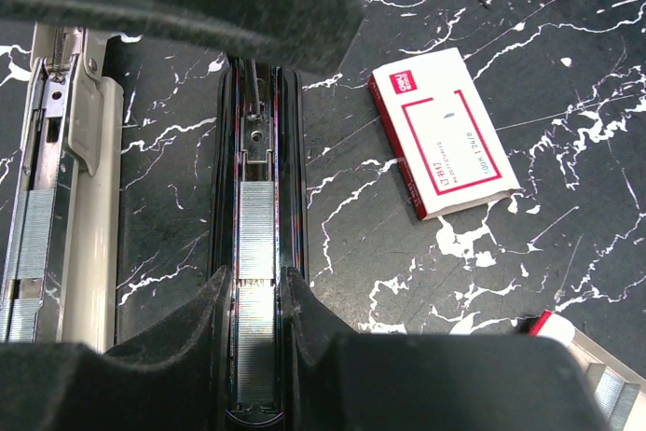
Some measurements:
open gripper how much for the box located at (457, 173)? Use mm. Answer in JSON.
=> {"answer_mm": 41}
